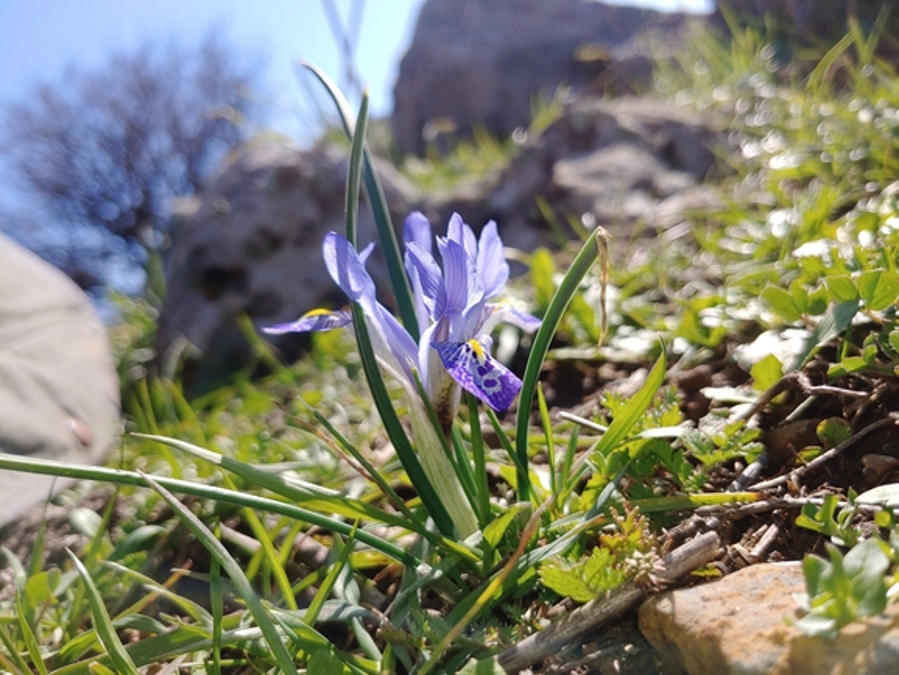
[INFO] the surface at (845, 435) range from camera: 24.6 centimetres
[INFO] the dead branch at (608, 607) z-depth: 22.5 centimetres
[INFO] the purple iris flower at (437, 312) → the long narrow leaf at (293, 487) length: 5.2 centimetres
[INFO] the purple iris flower depth (from camera): 23.2 centimetres
